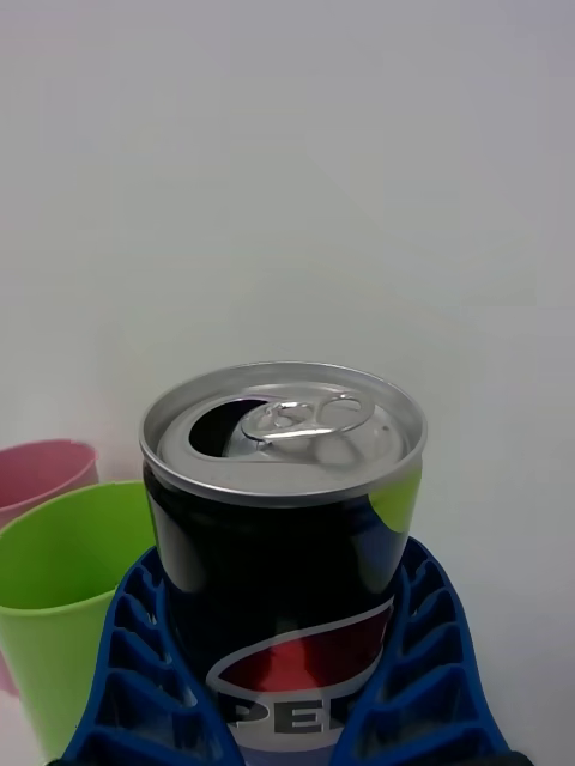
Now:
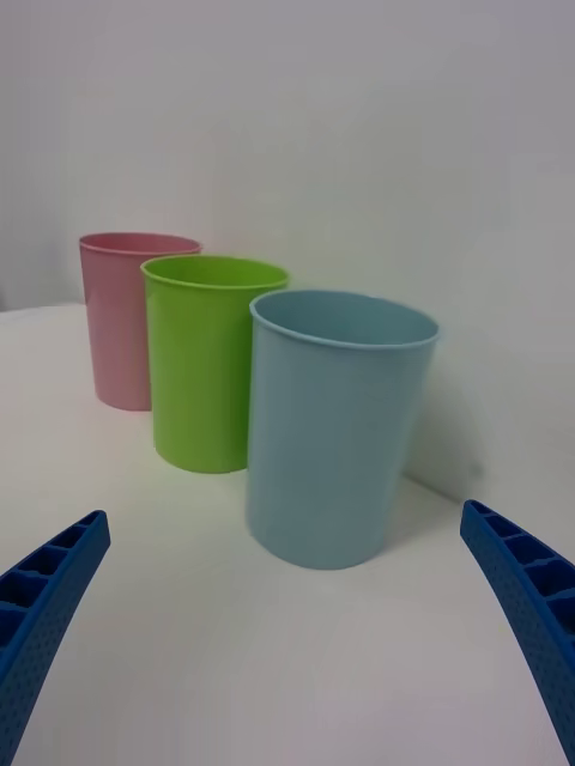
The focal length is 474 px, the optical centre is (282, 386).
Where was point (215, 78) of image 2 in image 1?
[68, 255]
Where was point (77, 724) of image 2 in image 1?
out of view
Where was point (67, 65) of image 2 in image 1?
out of view
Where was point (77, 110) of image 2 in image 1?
out of view
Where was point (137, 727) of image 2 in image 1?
out of view
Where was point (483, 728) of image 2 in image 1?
out of view
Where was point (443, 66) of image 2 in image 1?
[327, 221]
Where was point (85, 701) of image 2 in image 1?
out of view
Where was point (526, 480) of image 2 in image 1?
out of view
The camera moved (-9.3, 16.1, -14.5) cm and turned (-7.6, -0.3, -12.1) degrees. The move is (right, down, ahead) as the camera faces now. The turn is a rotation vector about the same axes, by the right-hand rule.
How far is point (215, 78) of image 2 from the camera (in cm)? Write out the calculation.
Same point in image 1: (68, 255)
Lens distortion: too large to triangulate
Depth ≈ 61.4 cm
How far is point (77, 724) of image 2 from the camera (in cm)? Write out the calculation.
Same point in image 1: out of view, so can't triangulate
Depth ≈ 29.2 cm
